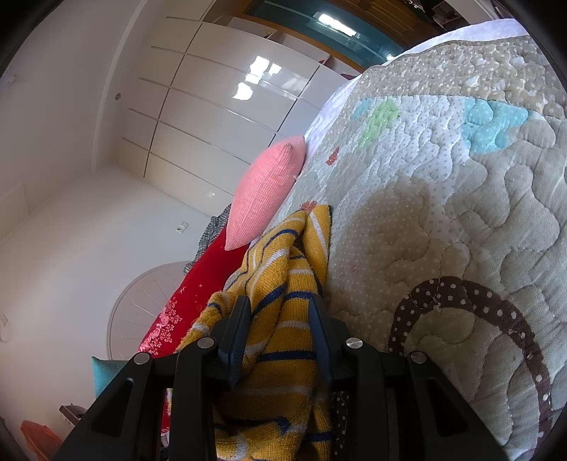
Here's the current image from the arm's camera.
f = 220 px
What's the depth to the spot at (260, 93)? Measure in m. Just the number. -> 1.77
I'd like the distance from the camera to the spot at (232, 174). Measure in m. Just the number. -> 2.31
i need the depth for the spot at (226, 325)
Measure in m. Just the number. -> 0.09
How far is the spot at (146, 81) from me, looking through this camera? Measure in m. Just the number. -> 1.63
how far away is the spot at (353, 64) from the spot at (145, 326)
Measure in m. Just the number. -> 3.54
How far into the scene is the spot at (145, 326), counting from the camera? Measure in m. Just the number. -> 1.35
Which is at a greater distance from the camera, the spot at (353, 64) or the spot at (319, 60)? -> spot at (353, 64)
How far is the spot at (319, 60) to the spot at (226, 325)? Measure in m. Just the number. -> 2.43
